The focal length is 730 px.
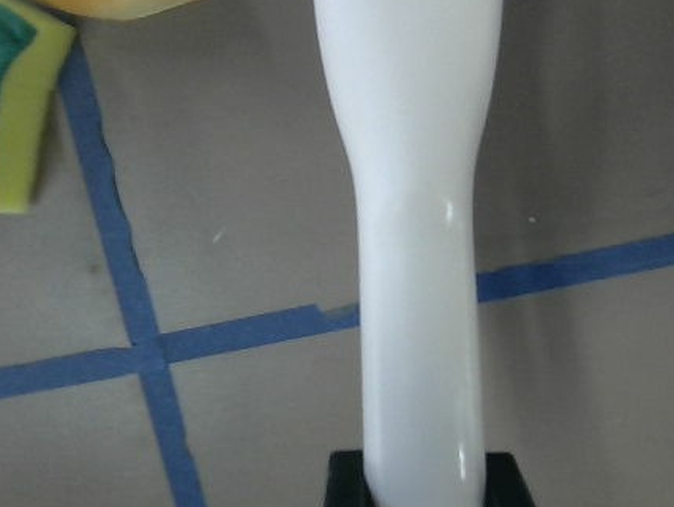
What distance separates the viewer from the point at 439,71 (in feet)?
0.43

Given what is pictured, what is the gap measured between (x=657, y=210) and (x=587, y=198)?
2.2 centimetres

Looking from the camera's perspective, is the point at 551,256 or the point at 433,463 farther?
the point at 551,256

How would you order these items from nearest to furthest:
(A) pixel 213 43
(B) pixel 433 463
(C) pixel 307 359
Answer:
(B) pixel 433 463 < (A) pixel 213 43 < (C) pixel 307 359

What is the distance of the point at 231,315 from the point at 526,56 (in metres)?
0.12

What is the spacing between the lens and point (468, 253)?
0.14 meters

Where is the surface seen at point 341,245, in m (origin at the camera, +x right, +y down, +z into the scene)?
(0.001, -0.002, 0.223)

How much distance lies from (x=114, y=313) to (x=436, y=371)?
0.430ft

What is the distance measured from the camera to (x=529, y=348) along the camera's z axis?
9.04 inches

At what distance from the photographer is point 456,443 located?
0.13 metres

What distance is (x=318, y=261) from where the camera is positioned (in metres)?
0.23

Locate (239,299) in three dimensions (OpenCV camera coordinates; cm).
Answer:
(-3.0, 1.4, 22.8)

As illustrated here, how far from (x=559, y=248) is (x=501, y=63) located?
0.06 m

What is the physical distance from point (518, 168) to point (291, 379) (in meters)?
0.10

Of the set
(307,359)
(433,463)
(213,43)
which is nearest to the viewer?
(433,463)

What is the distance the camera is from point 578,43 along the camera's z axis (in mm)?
207

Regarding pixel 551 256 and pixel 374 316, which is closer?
pixel 374 316

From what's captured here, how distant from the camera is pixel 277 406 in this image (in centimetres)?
23.6

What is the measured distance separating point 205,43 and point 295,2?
0.094 ft

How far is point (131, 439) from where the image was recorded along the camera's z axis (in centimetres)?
24.0

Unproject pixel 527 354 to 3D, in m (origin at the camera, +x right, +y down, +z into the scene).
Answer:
(0.061, 0.032, 0.230)

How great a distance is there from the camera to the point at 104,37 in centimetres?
21.2
